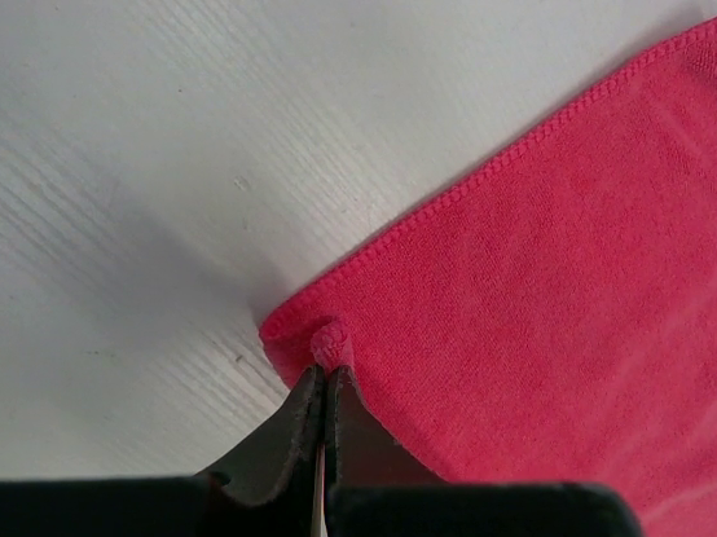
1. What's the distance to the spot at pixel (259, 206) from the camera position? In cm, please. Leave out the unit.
16.7
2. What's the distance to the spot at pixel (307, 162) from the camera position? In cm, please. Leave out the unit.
16.8
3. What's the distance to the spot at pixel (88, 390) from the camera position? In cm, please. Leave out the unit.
16.5
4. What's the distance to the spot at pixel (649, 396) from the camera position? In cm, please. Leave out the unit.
24.3
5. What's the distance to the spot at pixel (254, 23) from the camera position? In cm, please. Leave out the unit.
15.3
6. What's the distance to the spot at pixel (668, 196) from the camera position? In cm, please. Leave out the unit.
21.7
